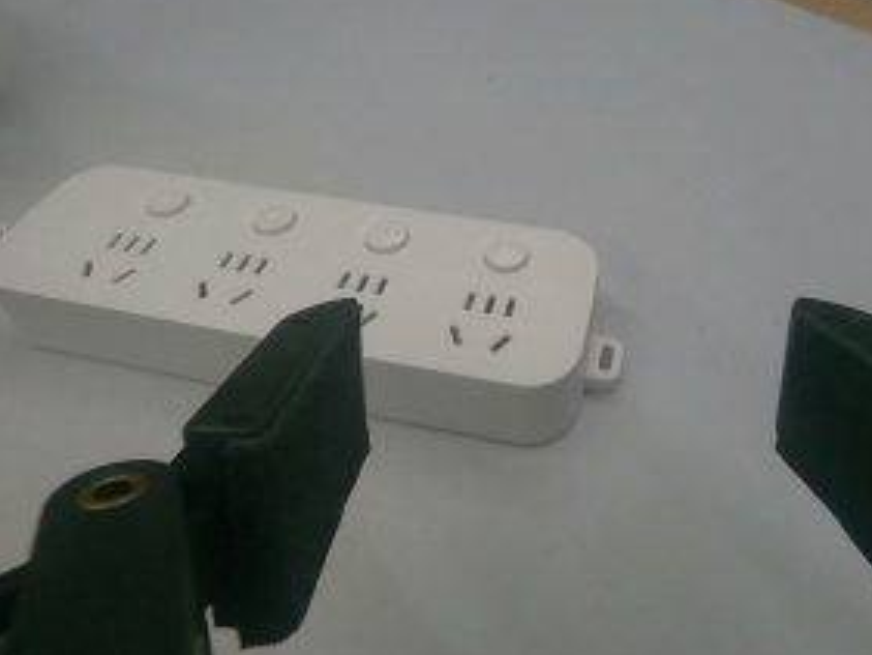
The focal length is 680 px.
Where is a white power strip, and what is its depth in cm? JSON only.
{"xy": [153, 265], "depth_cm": 22.3}
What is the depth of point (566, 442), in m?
0.213
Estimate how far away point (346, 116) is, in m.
0.345
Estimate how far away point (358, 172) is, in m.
0.312
